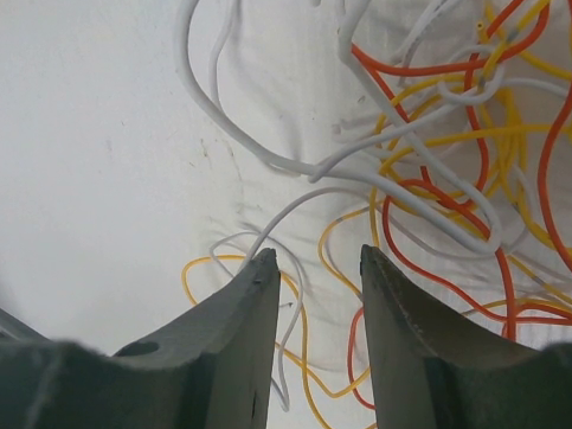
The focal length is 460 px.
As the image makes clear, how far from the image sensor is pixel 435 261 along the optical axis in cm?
15.6

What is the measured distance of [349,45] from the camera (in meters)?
0.141

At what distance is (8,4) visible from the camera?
0.259m

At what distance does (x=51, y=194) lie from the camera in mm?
331

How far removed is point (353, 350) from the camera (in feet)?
0.666

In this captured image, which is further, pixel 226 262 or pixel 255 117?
pixel 226 262

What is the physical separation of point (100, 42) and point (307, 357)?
0.180 metres

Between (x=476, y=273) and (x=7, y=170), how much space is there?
350 mm

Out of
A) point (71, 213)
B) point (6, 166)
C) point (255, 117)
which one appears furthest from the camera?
point (6, 166)

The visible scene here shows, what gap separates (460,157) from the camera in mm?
134

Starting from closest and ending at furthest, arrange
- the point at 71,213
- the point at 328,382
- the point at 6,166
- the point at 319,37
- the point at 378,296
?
the point at 378,296
the point at 319,37
the point at 328,382
the point at 71,213
the point at 6,166

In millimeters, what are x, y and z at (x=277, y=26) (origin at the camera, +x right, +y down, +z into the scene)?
(-3, -64, 155)

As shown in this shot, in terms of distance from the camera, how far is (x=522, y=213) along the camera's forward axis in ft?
0.416

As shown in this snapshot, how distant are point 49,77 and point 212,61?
0.134 meters

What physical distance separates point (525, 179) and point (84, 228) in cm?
28.3

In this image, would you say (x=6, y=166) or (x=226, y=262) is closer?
(x=226, y=262)

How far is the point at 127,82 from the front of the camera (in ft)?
0.727

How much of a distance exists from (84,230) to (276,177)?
190 mm

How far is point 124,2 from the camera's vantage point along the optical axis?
0.653ft

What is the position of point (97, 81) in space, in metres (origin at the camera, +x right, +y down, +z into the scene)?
(-0.094, -0.067, 0.236)

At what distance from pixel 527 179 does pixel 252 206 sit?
4.50 inches

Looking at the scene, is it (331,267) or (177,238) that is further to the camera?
(177,238)

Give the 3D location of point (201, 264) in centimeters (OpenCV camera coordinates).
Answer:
(-4.4, 2.6, 24.9)
